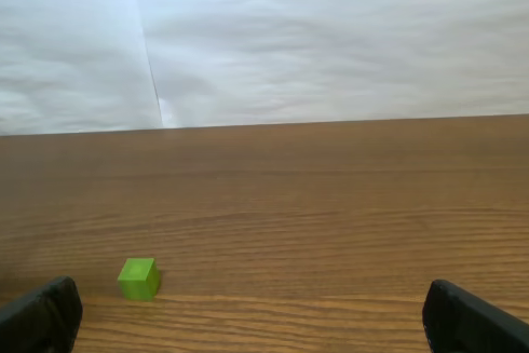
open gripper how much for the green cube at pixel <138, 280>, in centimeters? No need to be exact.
About 4 centimeters, judging by the image.

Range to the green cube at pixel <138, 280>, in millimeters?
I'd say 307 millimeters.

